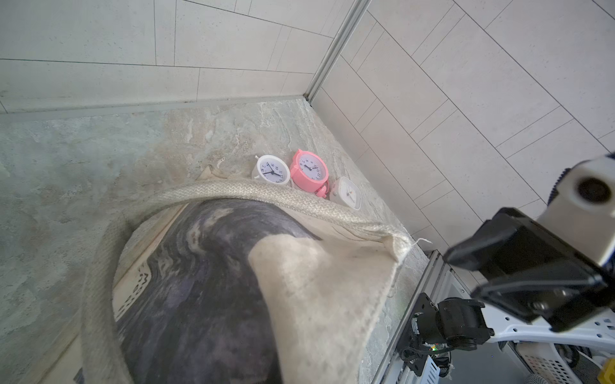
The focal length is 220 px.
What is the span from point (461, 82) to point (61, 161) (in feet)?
2.85

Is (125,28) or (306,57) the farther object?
(306,57)

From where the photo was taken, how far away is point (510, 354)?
65.0 centimetres

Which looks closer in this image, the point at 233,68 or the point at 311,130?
the point at 233,68

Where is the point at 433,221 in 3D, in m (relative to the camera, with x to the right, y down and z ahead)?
(0.449, 0.069, 0.720)

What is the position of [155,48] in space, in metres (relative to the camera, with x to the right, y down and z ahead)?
(-0.281, -0.277, 0.417)

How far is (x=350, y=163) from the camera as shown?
744mm

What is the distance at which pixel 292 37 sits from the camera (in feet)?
1.94

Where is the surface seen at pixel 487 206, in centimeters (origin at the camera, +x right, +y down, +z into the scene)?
(53.8, 1.7, 61.3)

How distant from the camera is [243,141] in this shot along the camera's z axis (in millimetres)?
553

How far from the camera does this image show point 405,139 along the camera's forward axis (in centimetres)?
69.2

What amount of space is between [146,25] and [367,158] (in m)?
0.68

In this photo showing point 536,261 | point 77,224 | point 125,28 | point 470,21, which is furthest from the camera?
point 470,21

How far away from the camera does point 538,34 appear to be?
1.524 feet

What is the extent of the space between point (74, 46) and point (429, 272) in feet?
3.05

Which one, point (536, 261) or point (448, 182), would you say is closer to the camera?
point (536, 261)

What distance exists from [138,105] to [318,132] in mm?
498

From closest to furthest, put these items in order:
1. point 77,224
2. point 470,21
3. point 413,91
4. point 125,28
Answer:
point 77,224 → point 125,28 → point 470,21 → point 413,91

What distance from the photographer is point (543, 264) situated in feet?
0.58

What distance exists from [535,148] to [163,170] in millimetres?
843

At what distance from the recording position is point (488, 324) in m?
0.42

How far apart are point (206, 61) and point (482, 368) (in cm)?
100.6

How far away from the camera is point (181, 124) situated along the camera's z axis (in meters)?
0.49
